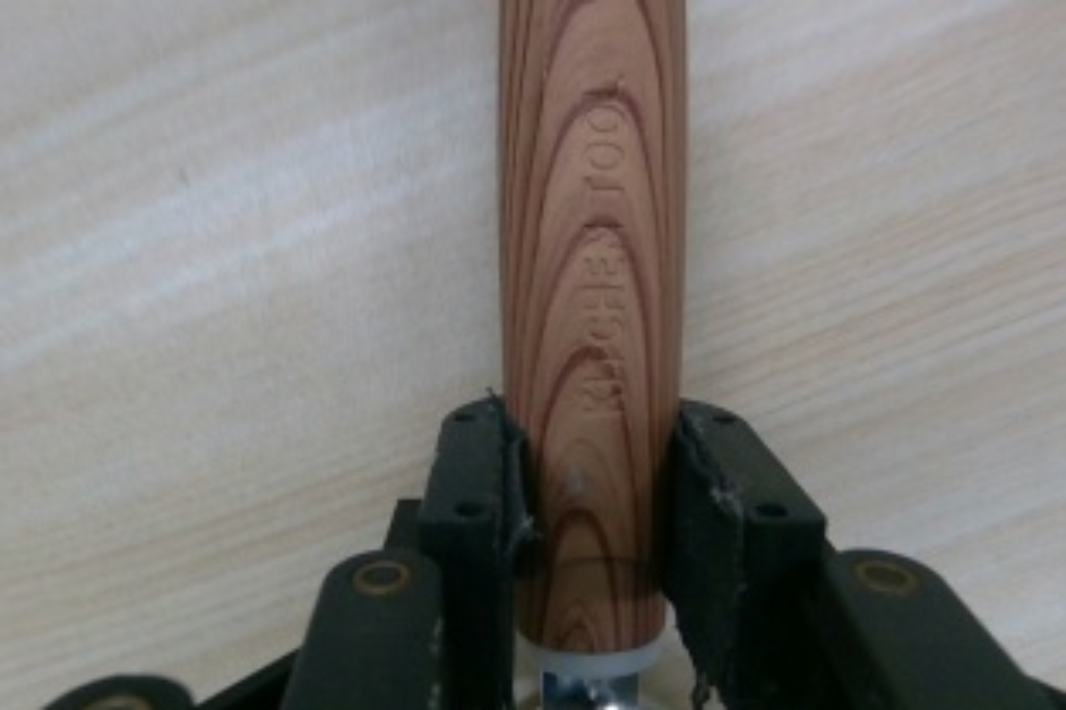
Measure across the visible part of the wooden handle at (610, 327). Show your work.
Real span ≈ 2.3 cm
Edge pixels: (504, 327), (680, 327)
Apparent span = 680 − 504 = 176 px
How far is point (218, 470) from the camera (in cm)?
13.7
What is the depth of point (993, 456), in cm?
13.8
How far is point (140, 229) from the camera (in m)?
0.131
